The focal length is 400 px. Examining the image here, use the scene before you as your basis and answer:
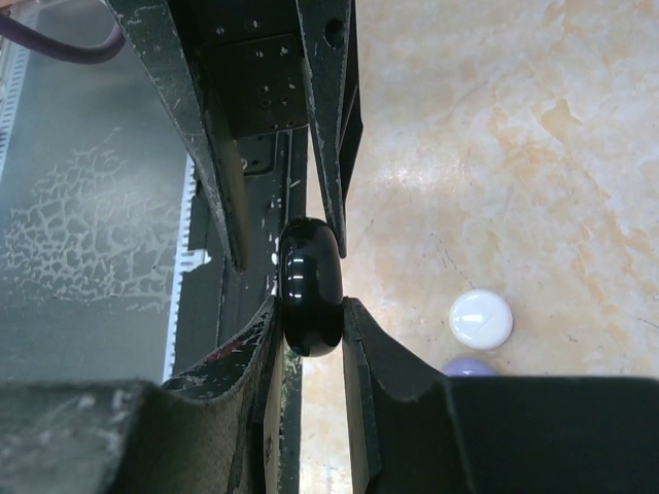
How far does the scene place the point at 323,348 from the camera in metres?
0.13

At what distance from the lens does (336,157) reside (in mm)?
148

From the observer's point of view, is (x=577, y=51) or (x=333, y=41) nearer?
(x=333, y=41)

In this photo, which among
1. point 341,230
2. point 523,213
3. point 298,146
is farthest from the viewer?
point 298,146

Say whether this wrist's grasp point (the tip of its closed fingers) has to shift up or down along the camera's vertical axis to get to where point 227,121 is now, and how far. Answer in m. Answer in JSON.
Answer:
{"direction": "up", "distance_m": 0.076}

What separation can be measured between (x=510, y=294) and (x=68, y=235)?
53.1 cm

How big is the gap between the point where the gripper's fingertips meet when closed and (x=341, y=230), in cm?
3.0

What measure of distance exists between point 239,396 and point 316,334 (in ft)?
0.21

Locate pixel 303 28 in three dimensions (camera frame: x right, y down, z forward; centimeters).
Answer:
(-0.9, -7.6, 13.6)

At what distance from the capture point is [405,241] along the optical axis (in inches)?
14.92

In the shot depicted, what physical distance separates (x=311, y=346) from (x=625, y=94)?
14.80 inches

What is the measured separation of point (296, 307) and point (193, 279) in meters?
0.35

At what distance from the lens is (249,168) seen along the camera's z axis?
447mm

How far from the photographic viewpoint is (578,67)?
1.187 feet

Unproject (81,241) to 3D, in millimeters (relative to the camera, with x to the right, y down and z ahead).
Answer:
(-317, -12, 513)

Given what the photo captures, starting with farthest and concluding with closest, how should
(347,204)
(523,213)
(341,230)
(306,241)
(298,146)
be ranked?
(298,146) > (347,204) > (523,213) > (341,230) > (306,241)

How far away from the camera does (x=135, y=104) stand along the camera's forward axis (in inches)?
21.38

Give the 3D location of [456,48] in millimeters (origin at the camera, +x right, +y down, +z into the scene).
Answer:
(129, -205, 407)

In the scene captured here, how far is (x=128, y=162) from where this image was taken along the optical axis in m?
0.52

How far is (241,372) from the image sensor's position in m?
0.08

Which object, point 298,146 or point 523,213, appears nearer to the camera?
point 523,213

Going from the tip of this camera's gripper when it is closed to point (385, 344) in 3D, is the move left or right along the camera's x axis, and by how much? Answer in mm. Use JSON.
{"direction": "right", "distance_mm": 17}

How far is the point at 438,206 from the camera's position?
0.38 metres

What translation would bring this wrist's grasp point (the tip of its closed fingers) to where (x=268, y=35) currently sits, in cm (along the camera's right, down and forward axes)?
(-2.0, -10.5, 0.9)

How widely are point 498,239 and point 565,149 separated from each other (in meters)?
0.10

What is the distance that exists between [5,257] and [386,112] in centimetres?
55.0

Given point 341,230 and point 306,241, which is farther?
point 341,230
